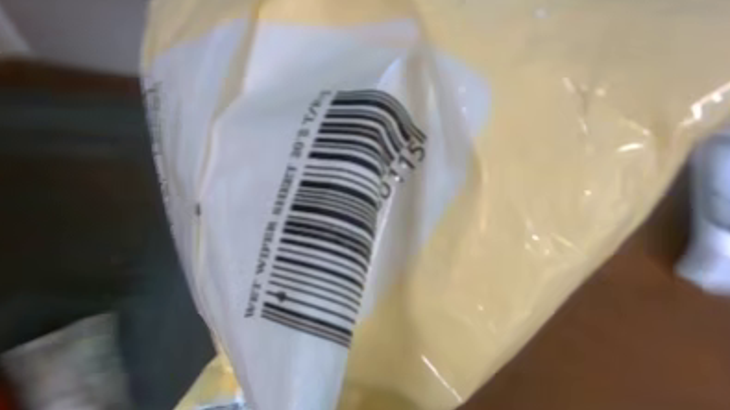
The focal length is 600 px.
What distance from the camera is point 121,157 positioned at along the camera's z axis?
611mm

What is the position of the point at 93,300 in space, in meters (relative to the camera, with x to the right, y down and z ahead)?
(-0.243, 0.085, 0.527)

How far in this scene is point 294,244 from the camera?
0.077 meters

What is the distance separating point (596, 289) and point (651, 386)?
0.101m

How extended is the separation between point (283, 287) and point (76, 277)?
528 mm

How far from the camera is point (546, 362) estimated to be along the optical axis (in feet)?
1.797

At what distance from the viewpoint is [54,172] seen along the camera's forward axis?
0.596 metres

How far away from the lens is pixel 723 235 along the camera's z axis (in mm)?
534

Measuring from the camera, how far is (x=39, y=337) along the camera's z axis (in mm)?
510

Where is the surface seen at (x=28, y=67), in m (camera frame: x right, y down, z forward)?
(-0.419, -0.171, 0.742)

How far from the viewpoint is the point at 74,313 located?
0.521 m

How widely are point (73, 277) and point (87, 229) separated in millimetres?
52

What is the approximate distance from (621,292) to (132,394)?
45.7cm

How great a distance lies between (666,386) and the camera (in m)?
0.536

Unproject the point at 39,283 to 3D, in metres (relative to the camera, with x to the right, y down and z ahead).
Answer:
(-0.295, 0.071, 0.531)

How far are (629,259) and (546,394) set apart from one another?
0.549ft

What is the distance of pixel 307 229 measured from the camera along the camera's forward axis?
7.7 cm
